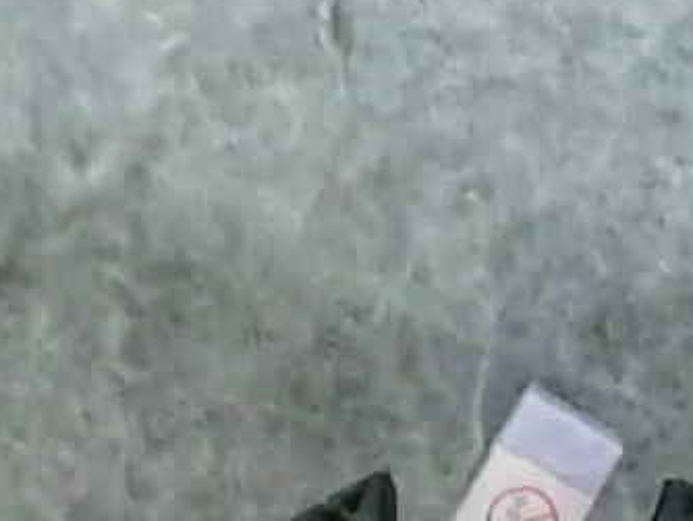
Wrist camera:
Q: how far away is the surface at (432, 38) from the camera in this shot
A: It's about 155 millimeters away.
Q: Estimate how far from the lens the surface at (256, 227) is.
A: 160 millimeters from the camera.
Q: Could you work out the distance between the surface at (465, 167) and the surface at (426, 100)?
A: It comes to 13 millimeters.
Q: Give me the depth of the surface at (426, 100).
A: About 154 millimeters.
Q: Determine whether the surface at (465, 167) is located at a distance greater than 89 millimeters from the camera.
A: yes
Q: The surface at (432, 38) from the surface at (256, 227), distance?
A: Close to 42 millimeters.
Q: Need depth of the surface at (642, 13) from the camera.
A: Roughly 146 millimeters.
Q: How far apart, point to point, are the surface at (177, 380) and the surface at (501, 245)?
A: Approximately 59 millimeters.
